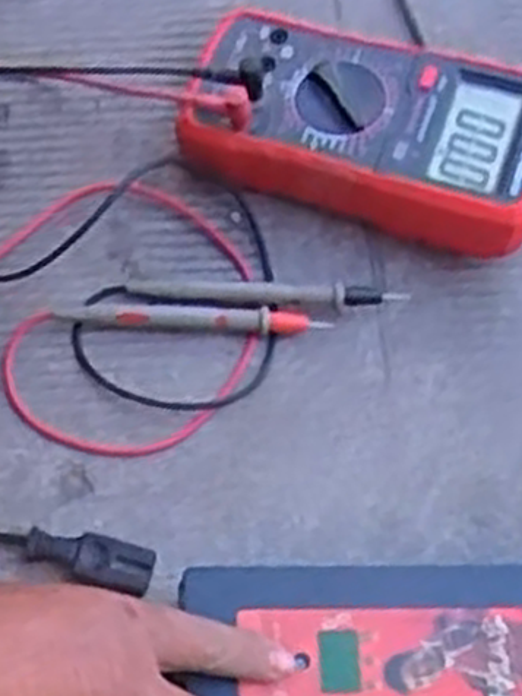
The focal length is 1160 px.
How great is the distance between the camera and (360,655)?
1.538 feet

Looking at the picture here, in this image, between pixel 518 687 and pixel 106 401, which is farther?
pixel 106 401

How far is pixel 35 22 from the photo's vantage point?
66.1 centimetres

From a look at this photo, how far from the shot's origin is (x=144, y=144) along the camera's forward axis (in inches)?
24.42

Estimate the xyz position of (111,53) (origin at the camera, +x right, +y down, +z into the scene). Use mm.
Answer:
(-82, -159, 654)

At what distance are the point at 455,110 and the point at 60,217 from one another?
7.96 inches

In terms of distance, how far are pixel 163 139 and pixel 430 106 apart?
5.31 inches

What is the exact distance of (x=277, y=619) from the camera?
0.470 metres

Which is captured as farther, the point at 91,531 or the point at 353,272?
the point at 353,272

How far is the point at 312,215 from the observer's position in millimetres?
616

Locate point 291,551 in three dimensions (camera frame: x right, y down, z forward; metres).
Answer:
(0.014, 0.095, 0.541)

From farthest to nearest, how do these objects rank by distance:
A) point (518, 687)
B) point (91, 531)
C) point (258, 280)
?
point (258, 280) > point (91, 531) > point (518, 687)

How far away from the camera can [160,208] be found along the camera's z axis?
0.610m

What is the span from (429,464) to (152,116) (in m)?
0.232

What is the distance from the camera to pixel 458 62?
0.613 m

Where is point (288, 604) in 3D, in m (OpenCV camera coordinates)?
(0.012, 0.106, 0.476)

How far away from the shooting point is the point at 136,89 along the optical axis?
2.095ft

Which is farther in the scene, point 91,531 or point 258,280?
point 258,280

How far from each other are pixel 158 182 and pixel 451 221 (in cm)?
15.0

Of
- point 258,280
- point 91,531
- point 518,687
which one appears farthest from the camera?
point 258,280

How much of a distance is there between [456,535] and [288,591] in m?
0.108

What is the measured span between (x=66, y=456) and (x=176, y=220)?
0.139m

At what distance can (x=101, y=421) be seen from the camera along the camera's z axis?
56.2 cm
